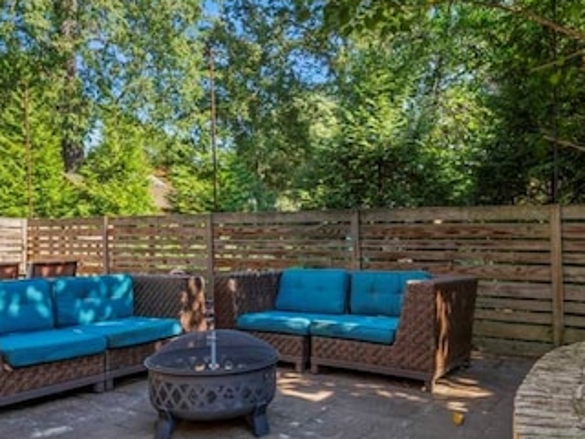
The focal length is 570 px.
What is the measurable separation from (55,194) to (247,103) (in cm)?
540

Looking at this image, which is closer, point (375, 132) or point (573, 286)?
point (573, 286)

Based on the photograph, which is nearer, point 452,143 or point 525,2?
point 525,2

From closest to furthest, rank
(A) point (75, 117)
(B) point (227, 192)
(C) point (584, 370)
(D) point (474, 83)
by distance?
(C) point (584, 370)
(D) point (474, 83)
(B) point (227, 192)
(A) point (75, 117)

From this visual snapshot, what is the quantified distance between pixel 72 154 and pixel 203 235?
9185 mm

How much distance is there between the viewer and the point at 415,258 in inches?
228

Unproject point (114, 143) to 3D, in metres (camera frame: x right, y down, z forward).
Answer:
(-3.80, -1.58, 12.40)

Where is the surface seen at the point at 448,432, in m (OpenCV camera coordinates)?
(0.91, 1.24, 3.18)

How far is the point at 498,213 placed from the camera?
17.6ft

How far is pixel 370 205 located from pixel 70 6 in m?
11.4

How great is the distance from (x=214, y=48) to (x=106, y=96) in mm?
3066

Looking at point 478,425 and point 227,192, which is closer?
point 478,425

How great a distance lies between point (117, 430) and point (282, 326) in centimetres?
175

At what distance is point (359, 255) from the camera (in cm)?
613

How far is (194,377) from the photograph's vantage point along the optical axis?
2984mm

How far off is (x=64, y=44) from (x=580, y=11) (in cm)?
1233

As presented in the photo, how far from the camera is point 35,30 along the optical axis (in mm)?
13873

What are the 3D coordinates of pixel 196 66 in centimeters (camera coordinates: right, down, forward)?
(-245, -388, 1501)

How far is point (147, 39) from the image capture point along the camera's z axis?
14845mm

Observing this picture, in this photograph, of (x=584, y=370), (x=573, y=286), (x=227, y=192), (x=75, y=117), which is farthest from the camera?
(x=75, y=117)

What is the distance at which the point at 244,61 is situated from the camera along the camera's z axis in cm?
1490

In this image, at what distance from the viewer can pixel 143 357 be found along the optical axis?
4459 millimetres

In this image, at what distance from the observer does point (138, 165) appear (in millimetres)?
11884
